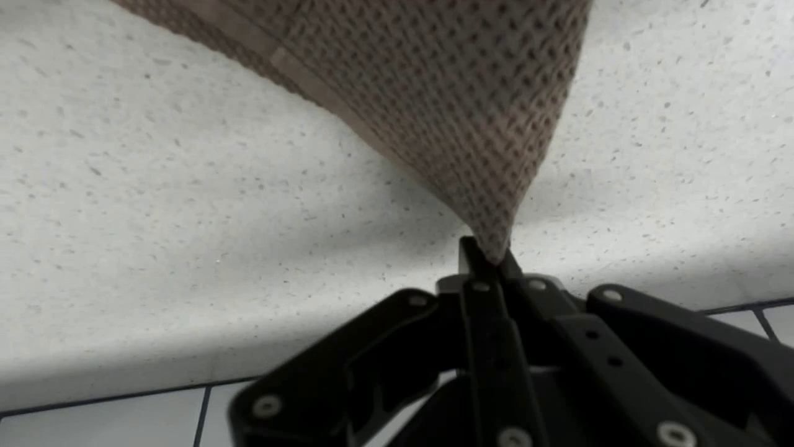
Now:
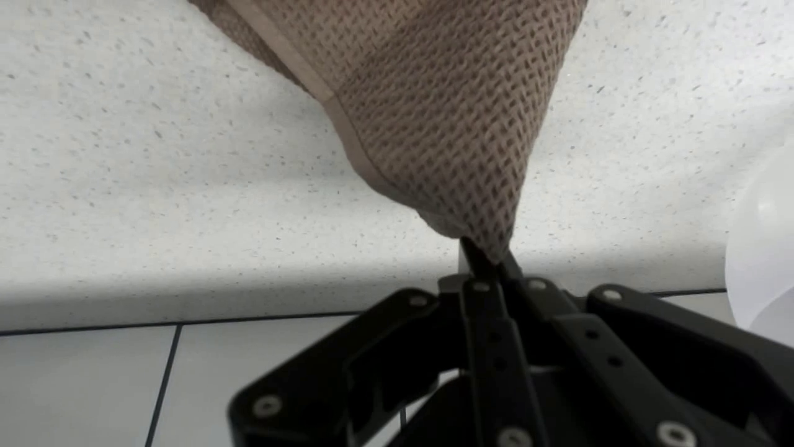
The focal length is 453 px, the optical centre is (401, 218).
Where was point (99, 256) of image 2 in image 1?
[94, 323]
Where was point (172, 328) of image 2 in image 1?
[202, 390]
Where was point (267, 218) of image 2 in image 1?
[265, 259]
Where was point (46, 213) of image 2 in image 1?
[15, 283]
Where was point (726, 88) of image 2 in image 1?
out of view
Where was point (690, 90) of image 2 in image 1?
out of view
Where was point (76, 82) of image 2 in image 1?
out of view
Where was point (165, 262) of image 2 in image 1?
[167, 322]
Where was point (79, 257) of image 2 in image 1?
[74, 326]
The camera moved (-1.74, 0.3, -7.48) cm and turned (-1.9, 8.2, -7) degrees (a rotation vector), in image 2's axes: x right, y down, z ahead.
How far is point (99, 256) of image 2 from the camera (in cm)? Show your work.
In image 1: (94, 323)
Lens distortion: small
Without the rotation = (94, 323) rotated by (1.9, -8.2, 7) degrees = (-20, 272)
Shift in x = -20 - 99 = -119 px
Pixels from centre = -20 - 401 = -421 px
Depth = (focal length * move right - pixels from centre * move ahead) / shift = (453 * (-1.74) - (-421) * (-7.48)) / (-119) = (-788.22 - 3149.08) / (-119) = -3937.3 / (-119) = 33.1 cm
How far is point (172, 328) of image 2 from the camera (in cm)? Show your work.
In image 1: (202, 390)
Lens distortion: small
Without the rotation = (202, 390) rotated by (1.9, -8.2, 7) degrees = (101, 355)
Shift in x = 101 - 172 = -71 px
Pixels from centre = 101 - 401 = -300 px
Depth = (focal length * move right - pixels from centre * move ahead) / shift = (453 * (-1.74) - (-300) * (-7.48)) / (-71) = (-788.22 - 2244) / (-71) = -3032.22 / (-71) = 42.7 cm
